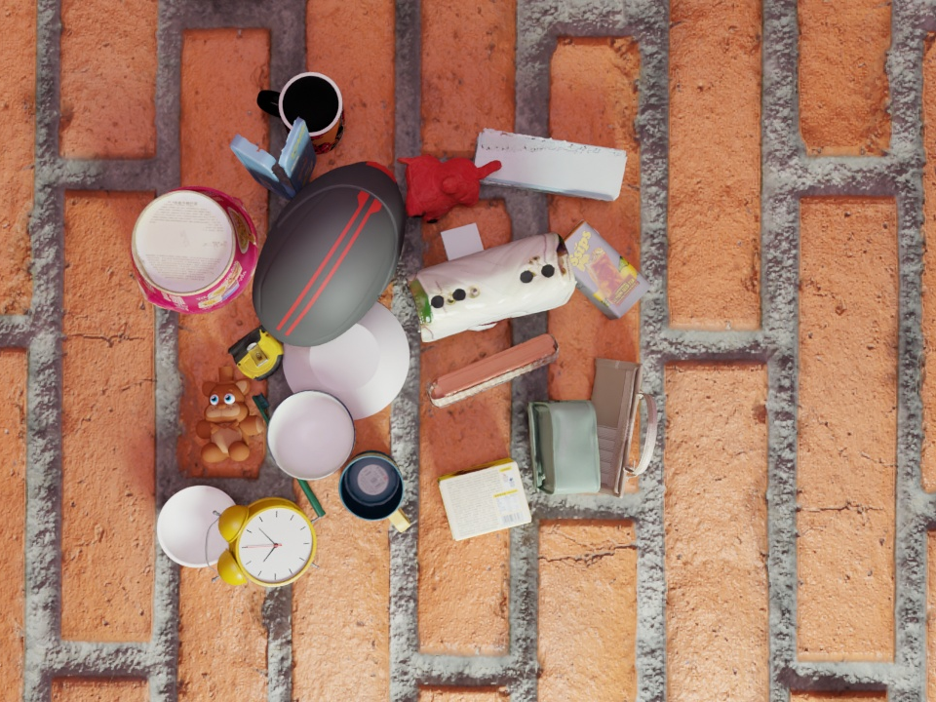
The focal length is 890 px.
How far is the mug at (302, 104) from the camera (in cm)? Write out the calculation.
Opposite edges: (260, 91), (333, 148)
Actual size ≈ 12.4 cm
Size in the image = √((333 − 260)² + (148 − 91)²) = 93 px
Distance from the camera = focal length × actual size ÷ size in the image = 890 × 12.4 ÷ 93 = 118.7 cm
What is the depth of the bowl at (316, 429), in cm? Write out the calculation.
Opposite edges: (310, 390), (310, 480)
Actual size ≈ 12.0 cm
Size in the image = 480 − 390 = 90 px
Distance from the camera = focal length × actual size ÷ size in the image = 890 × 12.0 ÷ 90 = 118.7 cm
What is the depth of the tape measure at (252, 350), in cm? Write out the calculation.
Opposite edges: (238, 370), (277, 340)
Actual size ≈ 6.6 cm
Size in the image = √((277 − 238)² + (370 − 340)²) = 49 px
Distance from the camera = focal length × actual size ÷ size in the image = 890 × 6.6 ÷ 49 = 119.9 cm
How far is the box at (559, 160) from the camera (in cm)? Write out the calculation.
Opposite edges: (475, 153), (623, 178)
Actual size ≈ 20.1 cm
Size in the image = √((623 − 475)² + (178 − 153)²) = 150 px
Distance from the camera = focal length × actual size ÷ size in the image = 890 × 20.1 ÷ 150 = 119.3 cm
